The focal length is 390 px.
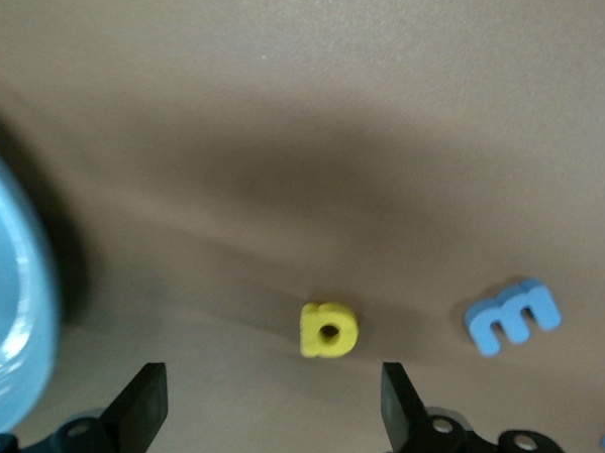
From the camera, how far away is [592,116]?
14.2cm

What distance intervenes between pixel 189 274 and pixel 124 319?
4.0 cm

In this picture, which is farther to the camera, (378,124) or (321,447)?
(321,447)

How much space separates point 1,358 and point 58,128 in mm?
109

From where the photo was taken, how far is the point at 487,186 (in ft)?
0.502

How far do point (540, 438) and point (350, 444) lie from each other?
13.1cm

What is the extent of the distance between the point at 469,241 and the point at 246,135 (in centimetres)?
10.0

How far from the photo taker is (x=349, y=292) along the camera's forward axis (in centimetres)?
17.2

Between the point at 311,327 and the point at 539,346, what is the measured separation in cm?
10.8

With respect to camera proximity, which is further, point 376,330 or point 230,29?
point 376,330

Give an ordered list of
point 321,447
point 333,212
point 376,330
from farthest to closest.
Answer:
point 321,447, point 376,330, point 333,212

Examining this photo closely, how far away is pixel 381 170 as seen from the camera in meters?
0.151

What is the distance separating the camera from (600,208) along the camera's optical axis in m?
0.155

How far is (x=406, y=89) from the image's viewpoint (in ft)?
0.460

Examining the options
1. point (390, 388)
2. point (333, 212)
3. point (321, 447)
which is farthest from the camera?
point (321, 447)

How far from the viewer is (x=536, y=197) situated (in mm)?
154

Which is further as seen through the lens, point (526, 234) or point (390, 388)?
point (526, 234)

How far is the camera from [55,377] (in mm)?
192

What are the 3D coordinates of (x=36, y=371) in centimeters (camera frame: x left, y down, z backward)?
(10.9, 6.0, -15.8)

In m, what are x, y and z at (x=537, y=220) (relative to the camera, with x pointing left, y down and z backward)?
(-0.095, -0.002, -0.158)

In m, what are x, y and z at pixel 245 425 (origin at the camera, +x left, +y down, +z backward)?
(0.030, 0.104, -0.203)

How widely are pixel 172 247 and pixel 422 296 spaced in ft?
0.362

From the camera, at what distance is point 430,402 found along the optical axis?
19.5cm
